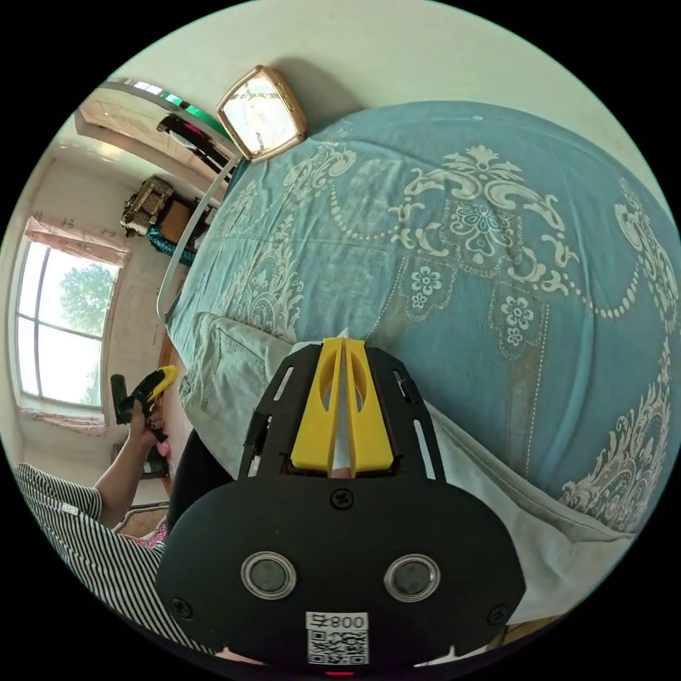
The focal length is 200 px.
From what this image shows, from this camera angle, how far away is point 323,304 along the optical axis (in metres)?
0.35

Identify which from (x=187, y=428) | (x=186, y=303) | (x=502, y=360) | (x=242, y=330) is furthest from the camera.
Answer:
(x=187, y=428)

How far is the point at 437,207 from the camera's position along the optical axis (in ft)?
0.87

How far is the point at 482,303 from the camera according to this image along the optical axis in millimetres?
218

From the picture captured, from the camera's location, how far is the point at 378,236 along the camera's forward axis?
0.31 meters

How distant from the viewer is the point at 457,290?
0.778ft

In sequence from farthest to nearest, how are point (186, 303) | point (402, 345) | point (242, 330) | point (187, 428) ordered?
point (187, 428) > point (186, 303) > point (242, 330) > point (402, 345)

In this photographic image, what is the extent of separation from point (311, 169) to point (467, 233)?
510mm

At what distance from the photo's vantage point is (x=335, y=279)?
343mm

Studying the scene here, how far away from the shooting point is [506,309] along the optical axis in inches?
7.89

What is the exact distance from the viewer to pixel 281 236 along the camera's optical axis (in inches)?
17.77

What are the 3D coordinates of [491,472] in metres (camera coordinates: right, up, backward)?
(0.177, -0.150, -0.166)

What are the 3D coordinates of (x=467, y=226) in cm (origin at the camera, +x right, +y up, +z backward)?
(19.1, 18.4, -23.7)

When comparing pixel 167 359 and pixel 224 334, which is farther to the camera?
pixel 167 359

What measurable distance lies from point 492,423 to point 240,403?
1.417ft

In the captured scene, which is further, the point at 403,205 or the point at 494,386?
the point at 403,205

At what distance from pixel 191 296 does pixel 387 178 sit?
87.1cm

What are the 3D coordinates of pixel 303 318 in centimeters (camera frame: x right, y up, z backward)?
(-7.4, 5.1, -36.5)

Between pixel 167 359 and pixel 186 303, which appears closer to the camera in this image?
pixel 186 303

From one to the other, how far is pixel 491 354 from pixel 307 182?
0.61 metres

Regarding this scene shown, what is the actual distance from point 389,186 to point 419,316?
28.3cm

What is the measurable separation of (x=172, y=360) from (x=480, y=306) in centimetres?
394.7

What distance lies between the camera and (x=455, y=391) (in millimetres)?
220
